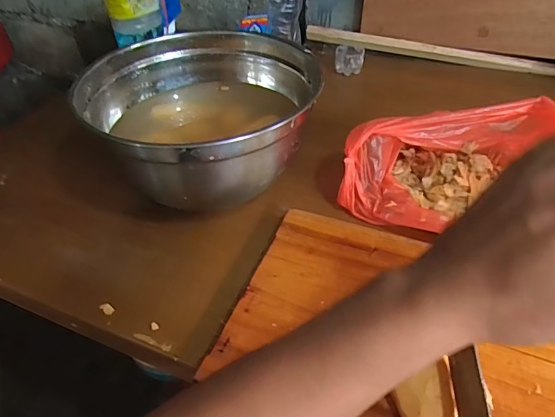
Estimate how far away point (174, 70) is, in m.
0.514
